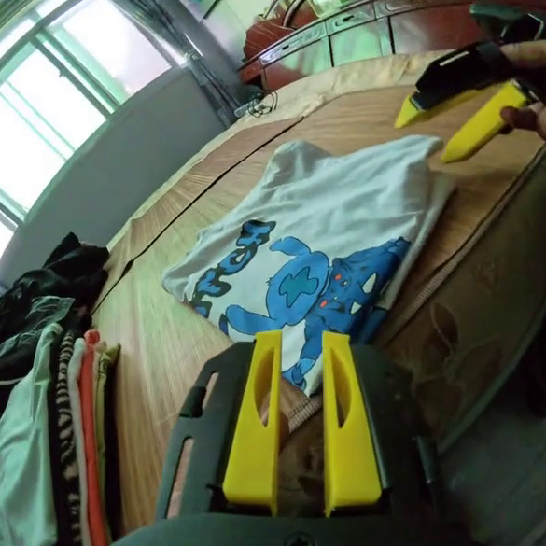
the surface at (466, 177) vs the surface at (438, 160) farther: surface at (438, 160)
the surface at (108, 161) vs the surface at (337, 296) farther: surface at (108, 161)
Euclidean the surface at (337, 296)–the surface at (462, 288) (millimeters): 123
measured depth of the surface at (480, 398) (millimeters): 231
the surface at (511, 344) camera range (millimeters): 226
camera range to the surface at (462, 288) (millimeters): 211
